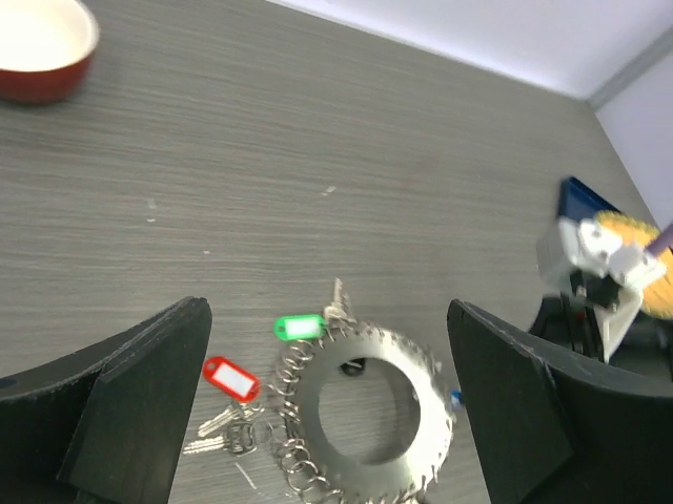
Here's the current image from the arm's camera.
Operator: Compute the distance from the fingertips to the red-tagged key at (223, 373). I need it in mm. Roughly is fine. Answer in a sentence.
Robot: The Euclidean distance from the gripper fingertips to the red-tagged key at (223, 373) is 208 millimetres.
Operator: Left of the end effector or right of it, where's the green-tagged key at (290, 328)? Answer in a sentence.
Robot: To reach the green-tagged key at (290, 328), the hand has to go left.
Operator: Tell me the distance between the camera and the green-tagged key at (290, 328). I need it in mm. Roughly is fine. Answer in a sentence.
Robot: From where the picture was taken, the green-tagged key at (290, 328) is about 368 millimetres away.
